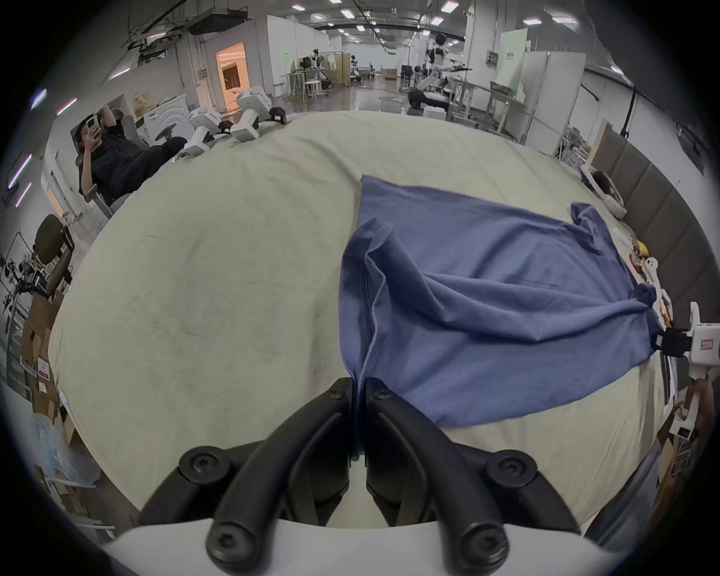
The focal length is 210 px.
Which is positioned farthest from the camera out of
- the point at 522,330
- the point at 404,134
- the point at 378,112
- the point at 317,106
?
the point at 317,106

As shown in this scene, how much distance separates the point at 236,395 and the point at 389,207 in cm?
26.4

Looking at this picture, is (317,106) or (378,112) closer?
(378,112)

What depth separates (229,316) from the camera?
7.06 inches

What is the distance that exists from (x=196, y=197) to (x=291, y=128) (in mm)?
399

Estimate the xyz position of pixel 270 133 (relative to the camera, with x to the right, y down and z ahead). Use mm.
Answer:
(-279, -489, 514)

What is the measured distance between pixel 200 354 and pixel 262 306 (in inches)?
3.10

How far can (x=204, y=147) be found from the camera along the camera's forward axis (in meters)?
0.50

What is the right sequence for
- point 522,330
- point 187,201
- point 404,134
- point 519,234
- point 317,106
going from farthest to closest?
point 317,106 → point 404,134 → point 187,201 → point 519,234 → point 522,330

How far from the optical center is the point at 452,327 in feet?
0.56

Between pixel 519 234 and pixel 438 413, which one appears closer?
pixel 438 413

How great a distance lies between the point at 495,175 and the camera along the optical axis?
36.1 centimetres

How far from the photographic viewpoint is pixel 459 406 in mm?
136

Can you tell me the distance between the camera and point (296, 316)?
18.1cm

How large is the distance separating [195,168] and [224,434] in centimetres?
65.1

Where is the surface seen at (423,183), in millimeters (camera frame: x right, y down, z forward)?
(103, -169, 306)

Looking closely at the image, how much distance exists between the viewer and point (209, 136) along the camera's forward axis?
1.775 feet

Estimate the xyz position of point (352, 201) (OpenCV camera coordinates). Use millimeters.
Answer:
(-10, -118, 272)

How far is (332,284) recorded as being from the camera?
7.81 inches

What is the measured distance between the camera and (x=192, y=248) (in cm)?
23.2

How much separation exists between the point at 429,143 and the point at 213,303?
557mm

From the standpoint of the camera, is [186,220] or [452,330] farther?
[186,220]

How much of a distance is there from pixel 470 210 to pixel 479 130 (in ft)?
2.29
